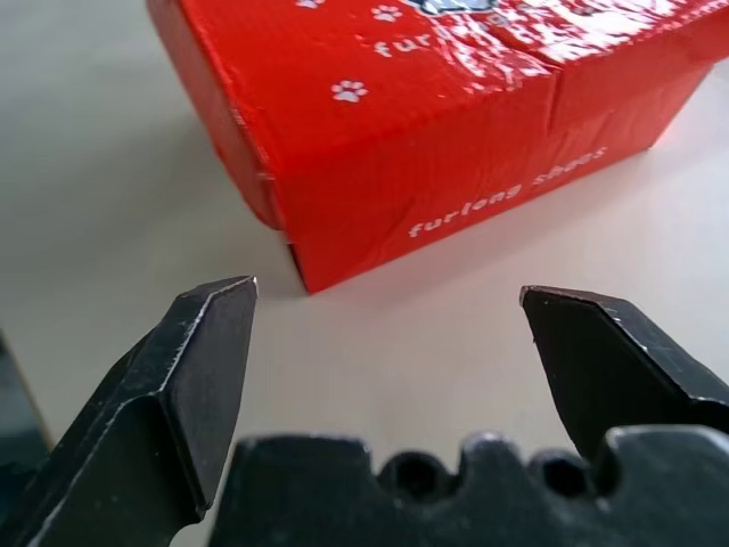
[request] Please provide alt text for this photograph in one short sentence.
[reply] A glossy red cardboard box rests on a pale surface in front of a black gripper.
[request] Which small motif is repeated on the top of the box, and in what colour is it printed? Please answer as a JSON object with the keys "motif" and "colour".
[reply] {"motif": "paw print", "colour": "white"}
[request] What's the camera depth reading for the surface at [638, 39]? (Unit: mm) Leave out the unit.
[reply] 152
[request] How far back from the lens is the surface at [599, 104]? (Unit: mm) Leave out the unit.
[reply] 169
[request] Tell me the distance between the camera and the surface at [576, 222]. (Unit: mm) Leave out the unit.
[reply] 200
[request] What's the distance to the shoebox at [456, 115] from the camera position? (Unit: mm) Leave out the unit.
[reply] 137
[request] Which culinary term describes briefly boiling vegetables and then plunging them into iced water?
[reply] Blanching
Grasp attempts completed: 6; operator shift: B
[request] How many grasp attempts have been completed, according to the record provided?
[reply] 6 grasp attempts
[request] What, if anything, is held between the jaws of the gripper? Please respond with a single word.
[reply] Nothing
